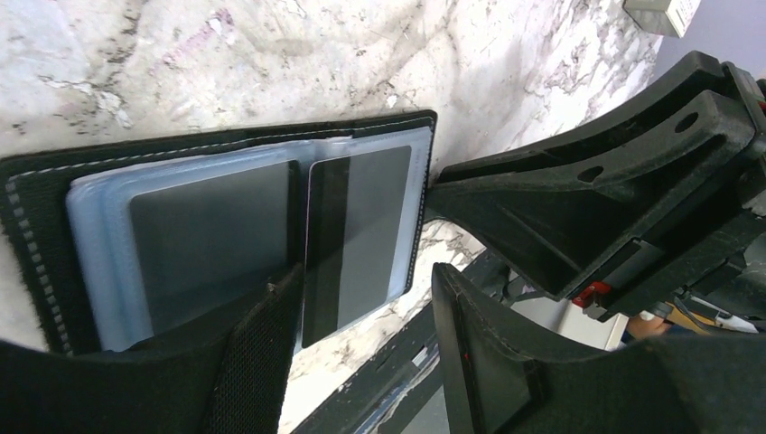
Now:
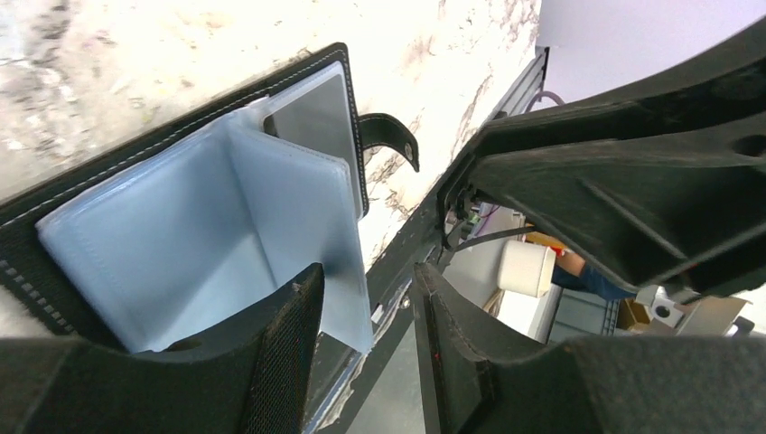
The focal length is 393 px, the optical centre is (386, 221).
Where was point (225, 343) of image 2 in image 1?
on the gripper
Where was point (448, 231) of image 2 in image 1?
[511, 279]
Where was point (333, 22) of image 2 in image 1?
[423, 54]
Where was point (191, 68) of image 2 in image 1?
[259, 96]
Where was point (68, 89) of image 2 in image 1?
[123, 114]
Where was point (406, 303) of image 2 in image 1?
hidden
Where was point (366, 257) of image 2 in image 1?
[418, 299]
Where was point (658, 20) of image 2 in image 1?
out of view
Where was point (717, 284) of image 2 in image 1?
moved
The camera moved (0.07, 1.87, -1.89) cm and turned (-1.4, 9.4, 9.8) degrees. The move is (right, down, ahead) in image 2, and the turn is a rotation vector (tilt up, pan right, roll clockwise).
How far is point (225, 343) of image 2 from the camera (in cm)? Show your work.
Same point in image 1: it moves with the camera, so can't triangulate
Depth by eye ≈ 7.3 cm
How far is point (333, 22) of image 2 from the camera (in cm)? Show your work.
Same point in image 1: (423, 54)
Lens distortion: small
Without the rotation = (423, 54) rotated by (1.4, -9.4, -9.8) degrees = (328, 43)
Disparity in y = 43 − 22 = 21 px
Pixels from centre = 43 − 221 = -178 px
Depth = (focal length × move down − pixels from centre × move ahead) / disparity = (393 × 1.87 − (-178) × (-1.89)) / 21 = (734.91 − 336.42) / 21 = 398.49 / 21 = 19.0 cm
